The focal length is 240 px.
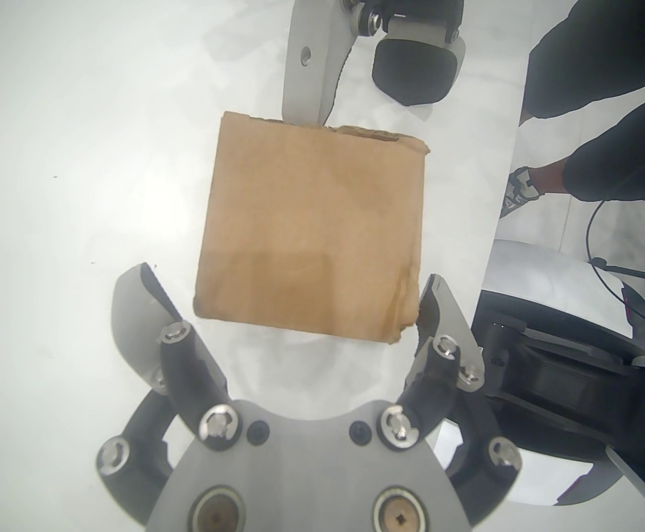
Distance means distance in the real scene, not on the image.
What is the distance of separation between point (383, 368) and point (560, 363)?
63.6 centimetres

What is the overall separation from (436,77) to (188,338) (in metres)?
0.208

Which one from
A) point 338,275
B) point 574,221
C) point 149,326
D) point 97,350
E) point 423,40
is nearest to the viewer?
point 149,326

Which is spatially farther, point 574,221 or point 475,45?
point 574,221

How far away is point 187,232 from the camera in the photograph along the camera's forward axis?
17.2 centimetres

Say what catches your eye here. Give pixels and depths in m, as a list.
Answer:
- carton [310, 227]: 0.102 m

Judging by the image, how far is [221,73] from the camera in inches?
7.11

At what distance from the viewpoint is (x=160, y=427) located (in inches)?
2.73

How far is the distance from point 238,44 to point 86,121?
134mm

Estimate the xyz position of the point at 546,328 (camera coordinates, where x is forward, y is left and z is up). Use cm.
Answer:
(53.3, -55.0, -14.6)

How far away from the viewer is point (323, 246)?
0.102 meters

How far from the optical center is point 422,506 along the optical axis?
4.6 cm

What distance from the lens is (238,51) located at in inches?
7.17

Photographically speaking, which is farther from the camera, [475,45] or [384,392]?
[475,45]

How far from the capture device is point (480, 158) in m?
0.183

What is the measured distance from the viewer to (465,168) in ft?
0.596

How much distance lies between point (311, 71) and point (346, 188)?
1.83 inches

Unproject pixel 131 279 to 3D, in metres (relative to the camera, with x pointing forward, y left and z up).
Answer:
(0.088, 0.068, -0.005)
